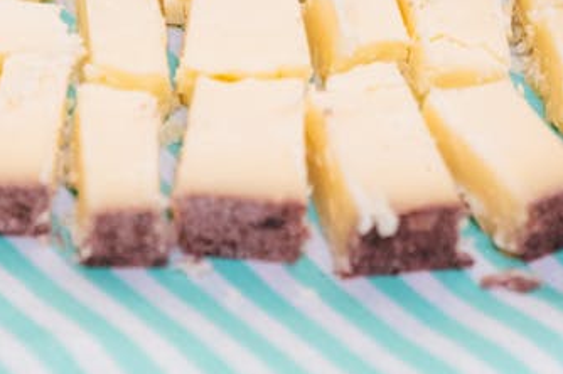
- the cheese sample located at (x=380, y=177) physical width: 1.8 cm.
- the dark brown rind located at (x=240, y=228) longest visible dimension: 1.7 cm.
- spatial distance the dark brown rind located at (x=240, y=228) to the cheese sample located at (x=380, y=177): 2.0 cm.
